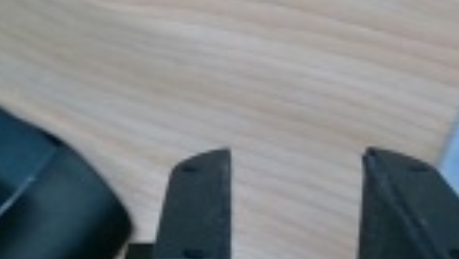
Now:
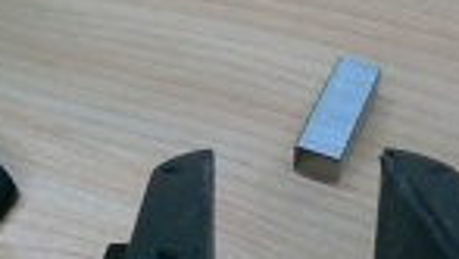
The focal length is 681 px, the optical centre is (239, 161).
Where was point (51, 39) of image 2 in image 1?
[161, 66]
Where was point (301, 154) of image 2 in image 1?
hidden
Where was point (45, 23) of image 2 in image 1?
[154, 49]
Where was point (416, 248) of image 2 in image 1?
on the gripper
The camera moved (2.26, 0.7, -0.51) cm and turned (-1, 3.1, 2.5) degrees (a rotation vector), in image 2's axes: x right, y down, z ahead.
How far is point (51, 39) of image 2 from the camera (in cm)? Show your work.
In image 1: (161, 66)
Lens distortion: small
Corrected for the turn = (161, 66) rotated by (1, -3.1, -2.5) degrees = (119, 57)
Parallax in x = 119 - 51 = 68 px
Pixels from centre = 119 - 239 = -120 px
Depth = (focal length * move right - pixels from centre * move ahead) / parallax = (681 * 2.26 - (-120) * (-0.51)) / 68 = (1539.06 - 61.2) / 68 = 1477.86 / 68 = 21.7 cm
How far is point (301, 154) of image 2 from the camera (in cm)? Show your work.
In image 1: hidden, so can't triangulate
Estimated depth ≈ 17.6 cm
